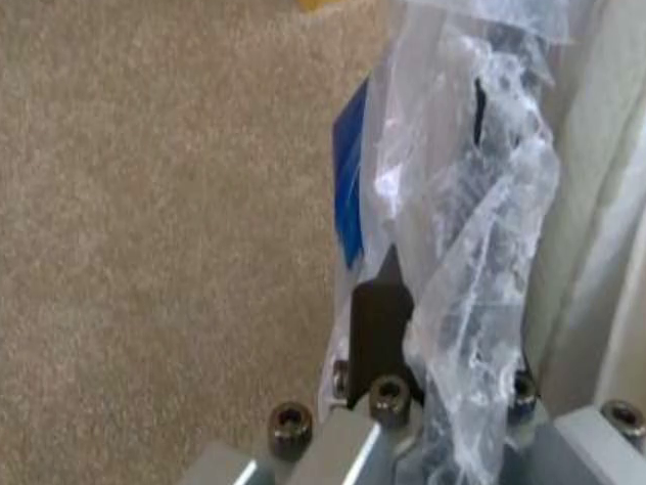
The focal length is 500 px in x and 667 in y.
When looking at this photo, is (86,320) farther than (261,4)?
No

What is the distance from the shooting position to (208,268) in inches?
19.46

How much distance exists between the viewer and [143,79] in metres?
0.534

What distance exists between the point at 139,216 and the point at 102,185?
0.129ft

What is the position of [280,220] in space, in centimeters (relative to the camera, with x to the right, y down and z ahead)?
(-4.4, -1.7, 53.7)

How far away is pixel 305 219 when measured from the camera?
547 millimetres

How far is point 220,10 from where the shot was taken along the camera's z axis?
1.919 ft

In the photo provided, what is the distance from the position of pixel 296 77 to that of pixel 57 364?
1.100ft

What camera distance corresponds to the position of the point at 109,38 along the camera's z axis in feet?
1.760

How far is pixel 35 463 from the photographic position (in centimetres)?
39.9

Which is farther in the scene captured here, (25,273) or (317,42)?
(317,42)

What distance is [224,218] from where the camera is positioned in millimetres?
517

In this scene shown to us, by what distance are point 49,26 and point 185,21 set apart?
0.129m

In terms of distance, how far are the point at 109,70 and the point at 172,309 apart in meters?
0.199

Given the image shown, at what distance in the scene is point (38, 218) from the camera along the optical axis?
18.24 inches

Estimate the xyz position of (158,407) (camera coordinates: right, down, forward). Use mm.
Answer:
(-140, 107, 438)

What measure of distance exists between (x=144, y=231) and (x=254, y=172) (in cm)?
12.0

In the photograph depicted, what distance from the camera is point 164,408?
0.439 m

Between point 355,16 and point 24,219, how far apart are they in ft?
1.346

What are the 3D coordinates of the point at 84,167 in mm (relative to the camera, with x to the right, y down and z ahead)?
(-222, -52, 490)

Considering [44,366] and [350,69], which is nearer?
[44,366]

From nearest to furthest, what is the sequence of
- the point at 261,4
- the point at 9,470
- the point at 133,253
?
the point at 9,470 → the point at 133,253 → the point at 261,4

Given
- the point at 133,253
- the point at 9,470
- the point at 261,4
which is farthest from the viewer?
the point at 261,4
